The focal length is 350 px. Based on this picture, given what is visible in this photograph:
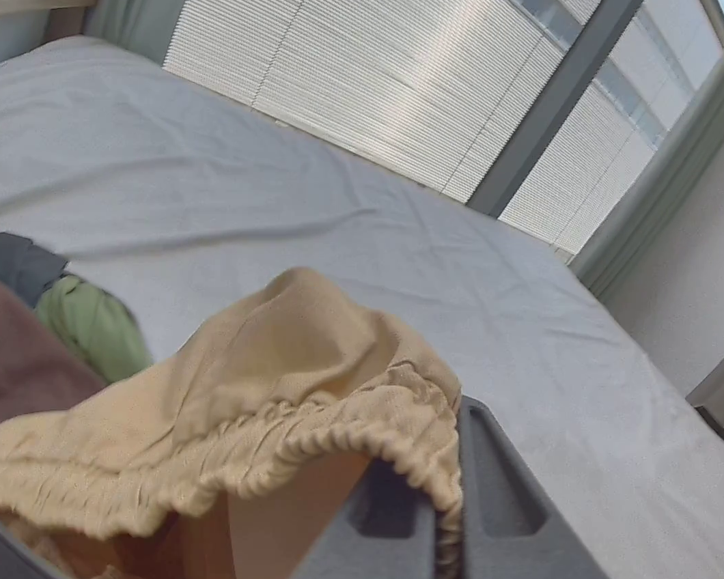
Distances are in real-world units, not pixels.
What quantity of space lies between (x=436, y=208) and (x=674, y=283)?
1.514 metres

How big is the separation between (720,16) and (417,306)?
226.3 cm

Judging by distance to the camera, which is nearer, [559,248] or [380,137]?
[380,137]

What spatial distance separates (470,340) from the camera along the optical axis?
61.6cm

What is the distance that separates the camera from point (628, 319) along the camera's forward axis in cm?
168.5

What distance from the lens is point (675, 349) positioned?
142.9cm

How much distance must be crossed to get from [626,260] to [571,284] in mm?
768

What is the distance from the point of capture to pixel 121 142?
52.2 cm

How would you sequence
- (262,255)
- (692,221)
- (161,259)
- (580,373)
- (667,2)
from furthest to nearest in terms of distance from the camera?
(692,221)
(667,2)
(580,373)
(262,255)
(161,259)

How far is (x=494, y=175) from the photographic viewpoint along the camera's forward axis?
1.409 metres

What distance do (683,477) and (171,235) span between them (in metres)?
1.004

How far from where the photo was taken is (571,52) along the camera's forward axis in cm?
107.8

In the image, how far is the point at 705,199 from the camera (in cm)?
133.2

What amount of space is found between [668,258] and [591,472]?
176.2 centimetres

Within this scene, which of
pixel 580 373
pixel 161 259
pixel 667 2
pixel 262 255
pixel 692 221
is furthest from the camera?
pixel 692 221

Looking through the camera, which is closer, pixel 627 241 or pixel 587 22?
pixel 587 22

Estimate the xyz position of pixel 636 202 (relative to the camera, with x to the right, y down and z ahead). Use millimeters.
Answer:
(1384, -397, 1409)

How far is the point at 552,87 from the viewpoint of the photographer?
116.4 cm

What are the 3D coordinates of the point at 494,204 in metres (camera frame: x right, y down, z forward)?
(0.557, -0.354, 1.398)

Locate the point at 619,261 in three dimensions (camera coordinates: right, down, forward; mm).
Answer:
(1404, -103, 1627)

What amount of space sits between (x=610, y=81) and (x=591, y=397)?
1.402m

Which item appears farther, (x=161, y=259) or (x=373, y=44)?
(x=373, y=44)

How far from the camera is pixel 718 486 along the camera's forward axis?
520 millimetres
